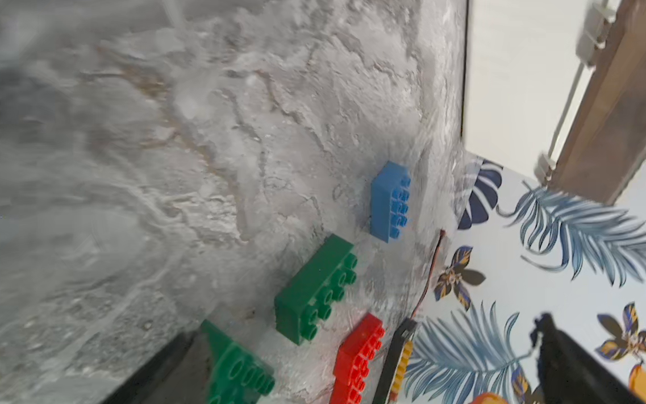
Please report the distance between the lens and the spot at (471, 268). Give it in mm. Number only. 884
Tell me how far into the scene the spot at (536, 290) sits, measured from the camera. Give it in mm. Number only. 814
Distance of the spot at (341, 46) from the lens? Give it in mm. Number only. 207
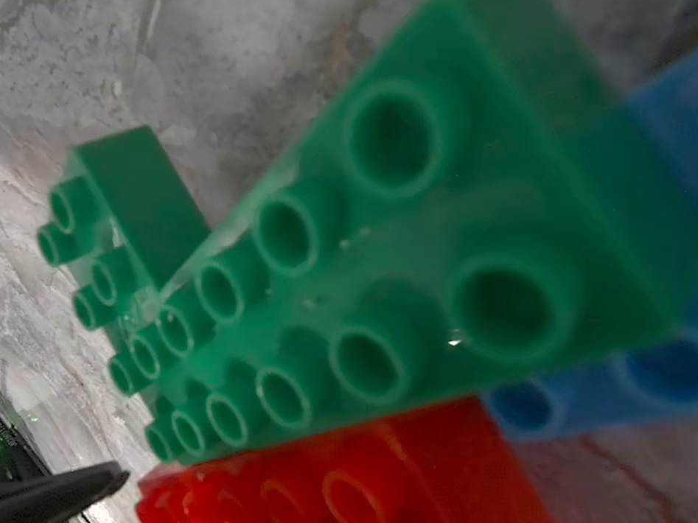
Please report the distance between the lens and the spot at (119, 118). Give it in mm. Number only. 132
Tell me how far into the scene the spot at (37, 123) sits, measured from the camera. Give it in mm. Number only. 158
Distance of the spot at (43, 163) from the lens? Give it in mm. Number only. 166
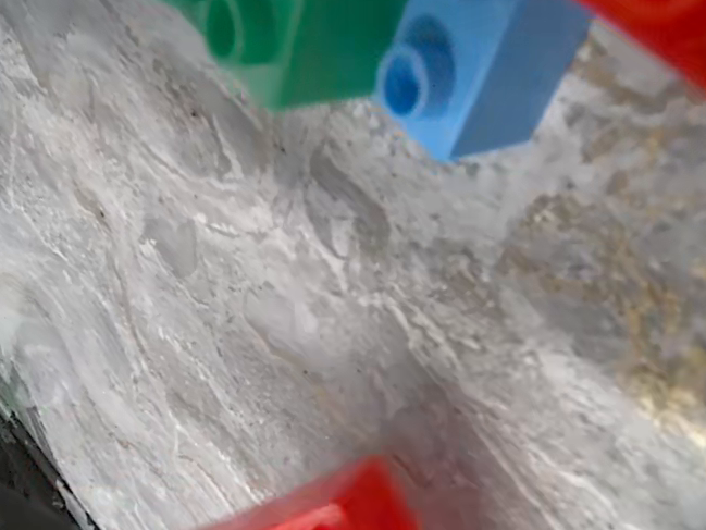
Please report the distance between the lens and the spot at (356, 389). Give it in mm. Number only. 160
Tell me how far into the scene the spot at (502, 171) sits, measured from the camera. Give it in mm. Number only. 122
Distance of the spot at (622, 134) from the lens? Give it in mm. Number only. 106
